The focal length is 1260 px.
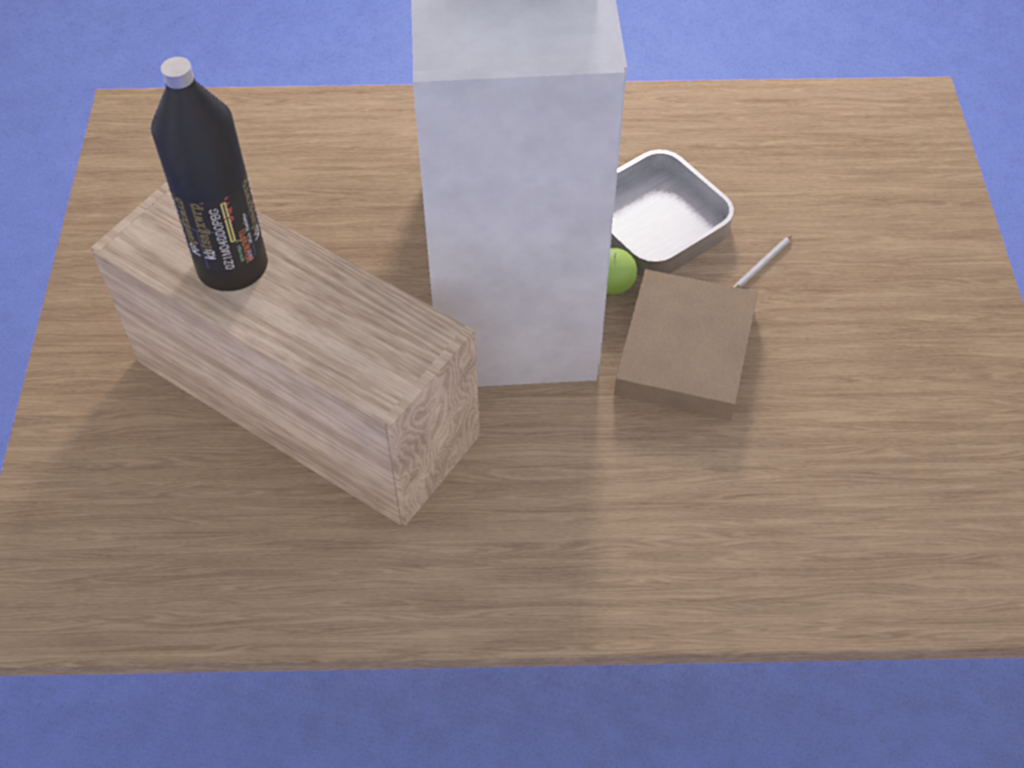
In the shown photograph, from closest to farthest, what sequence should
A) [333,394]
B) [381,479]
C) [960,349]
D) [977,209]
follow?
[333,394] → [381,479] → [960,349] → [977,209]

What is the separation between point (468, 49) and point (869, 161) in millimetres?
896

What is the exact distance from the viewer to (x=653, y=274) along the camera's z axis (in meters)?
1.786

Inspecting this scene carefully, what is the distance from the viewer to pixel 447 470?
5.375 ft

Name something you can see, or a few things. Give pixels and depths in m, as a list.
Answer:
- tray [667,212]: 1.904 m
- bottle [208,181]: 1.373 m

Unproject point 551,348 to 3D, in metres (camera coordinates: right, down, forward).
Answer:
(0.052, -0.047, 1.665)

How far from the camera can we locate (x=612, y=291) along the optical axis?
179.0cm

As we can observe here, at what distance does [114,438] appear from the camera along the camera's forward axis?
1680 mm

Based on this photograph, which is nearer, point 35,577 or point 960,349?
point 35,577

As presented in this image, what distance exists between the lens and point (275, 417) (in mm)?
1595

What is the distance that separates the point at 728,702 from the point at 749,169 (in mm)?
889

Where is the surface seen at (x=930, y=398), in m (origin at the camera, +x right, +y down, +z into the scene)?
(0.568, 0.020, 1.713)

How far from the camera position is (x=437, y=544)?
158.8 cm

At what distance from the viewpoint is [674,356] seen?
170.4cm

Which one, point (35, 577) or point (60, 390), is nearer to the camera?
point (35, 577)

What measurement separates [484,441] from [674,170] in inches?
22.18

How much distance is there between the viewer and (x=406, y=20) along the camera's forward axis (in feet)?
10.310

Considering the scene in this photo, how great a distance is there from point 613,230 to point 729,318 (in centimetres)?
22.4
